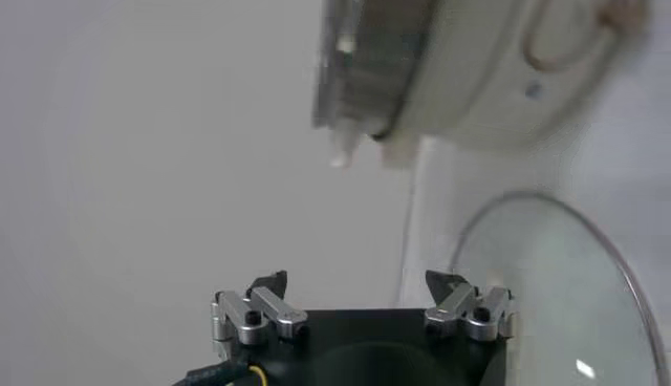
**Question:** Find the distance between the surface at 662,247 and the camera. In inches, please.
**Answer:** 8.5 in

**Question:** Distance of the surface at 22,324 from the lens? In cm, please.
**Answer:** 64.8 cm

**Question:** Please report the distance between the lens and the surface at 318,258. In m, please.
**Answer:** 0.690 m

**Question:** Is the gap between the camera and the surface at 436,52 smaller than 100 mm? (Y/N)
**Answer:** N

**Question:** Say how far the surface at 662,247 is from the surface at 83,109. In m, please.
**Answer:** 0.794 m

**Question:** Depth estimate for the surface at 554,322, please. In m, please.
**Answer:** 0.290 m

